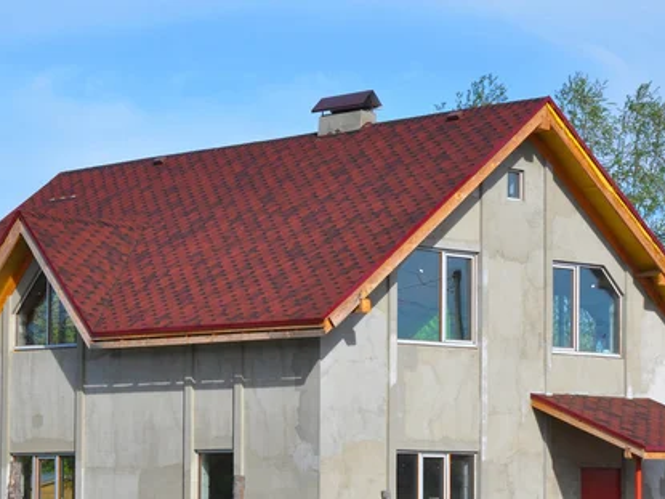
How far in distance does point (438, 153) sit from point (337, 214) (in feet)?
6.48

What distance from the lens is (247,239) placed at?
2559cm

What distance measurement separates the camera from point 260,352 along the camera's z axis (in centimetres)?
2322

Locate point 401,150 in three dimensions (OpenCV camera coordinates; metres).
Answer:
(1.15, -1.66, 26.41)

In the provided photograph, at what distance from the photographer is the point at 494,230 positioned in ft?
82.1

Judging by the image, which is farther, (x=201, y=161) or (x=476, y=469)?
(x=201, y=161)

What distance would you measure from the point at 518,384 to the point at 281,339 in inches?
172

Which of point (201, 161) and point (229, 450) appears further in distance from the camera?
point (201, 161)

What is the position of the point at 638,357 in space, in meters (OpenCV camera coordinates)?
(5.25, 1.84, 27.09)

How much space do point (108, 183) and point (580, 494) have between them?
11481 millimetres

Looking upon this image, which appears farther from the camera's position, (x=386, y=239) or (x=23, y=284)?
(x=23, y=284)

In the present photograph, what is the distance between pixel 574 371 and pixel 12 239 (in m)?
9.55

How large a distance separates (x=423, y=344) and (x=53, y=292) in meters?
6.92

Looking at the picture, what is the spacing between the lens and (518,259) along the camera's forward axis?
1000 inches

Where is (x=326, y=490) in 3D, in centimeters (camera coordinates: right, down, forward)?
(-9, 340, 2230)

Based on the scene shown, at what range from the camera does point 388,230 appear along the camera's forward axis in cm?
2315

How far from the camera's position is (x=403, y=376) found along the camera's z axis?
23.4m

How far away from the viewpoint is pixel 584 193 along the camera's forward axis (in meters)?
26.4

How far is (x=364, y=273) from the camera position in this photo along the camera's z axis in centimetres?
2201

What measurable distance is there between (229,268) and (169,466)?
3213mm

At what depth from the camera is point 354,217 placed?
24.4 metres
